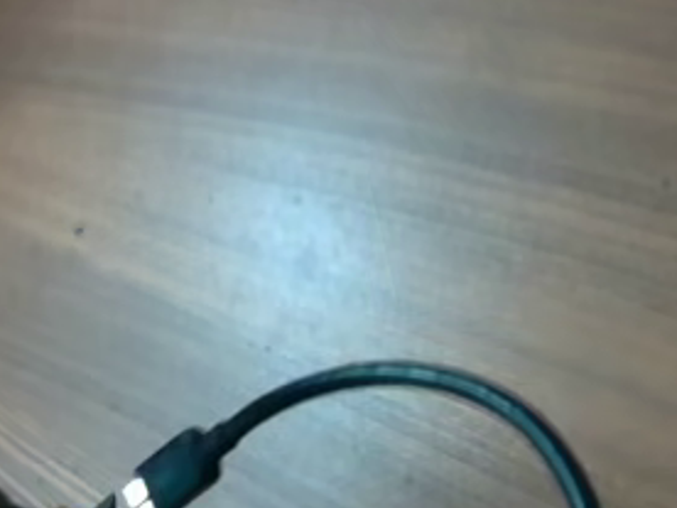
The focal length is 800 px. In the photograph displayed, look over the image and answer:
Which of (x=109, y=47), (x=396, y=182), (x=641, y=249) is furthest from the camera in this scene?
(x=109, y=47)

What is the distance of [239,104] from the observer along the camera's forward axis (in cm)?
59.7

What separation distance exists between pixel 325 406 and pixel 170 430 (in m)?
0.112

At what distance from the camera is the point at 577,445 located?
1.346 feet

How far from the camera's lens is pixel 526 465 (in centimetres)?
41.7

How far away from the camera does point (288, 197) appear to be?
0.547 meters

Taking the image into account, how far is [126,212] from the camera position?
60.7cm

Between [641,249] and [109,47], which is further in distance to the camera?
[109,47]

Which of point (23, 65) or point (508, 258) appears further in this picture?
point (23, 65)

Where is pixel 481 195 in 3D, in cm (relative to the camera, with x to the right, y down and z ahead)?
(8.8, -3.6, 48.5)

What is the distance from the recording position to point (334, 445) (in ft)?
1.533

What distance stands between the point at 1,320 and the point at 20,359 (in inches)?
1.72

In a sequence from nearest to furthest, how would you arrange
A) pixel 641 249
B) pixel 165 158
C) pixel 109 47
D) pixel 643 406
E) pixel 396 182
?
pixel 643 406 → pixel 641 249 → pixel 396 182 → pixel 165 158 → pixel 109 47

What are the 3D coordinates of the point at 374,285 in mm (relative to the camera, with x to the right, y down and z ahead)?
(23, 20, 495)

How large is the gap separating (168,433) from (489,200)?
255mm

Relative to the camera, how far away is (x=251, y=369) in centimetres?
51.0

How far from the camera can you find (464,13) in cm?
53.9

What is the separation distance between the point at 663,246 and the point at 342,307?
0.629ft

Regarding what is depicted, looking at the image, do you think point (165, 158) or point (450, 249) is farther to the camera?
point (165, 158)

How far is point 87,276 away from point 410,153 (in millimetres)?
262

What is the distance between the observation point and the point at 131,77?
65.8 cm

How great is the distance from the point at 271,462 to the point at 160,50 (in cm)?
35.6

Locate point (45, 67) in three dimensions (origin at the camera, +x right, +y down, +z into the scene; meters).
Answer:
(-0.258, -0.164, 0.710)
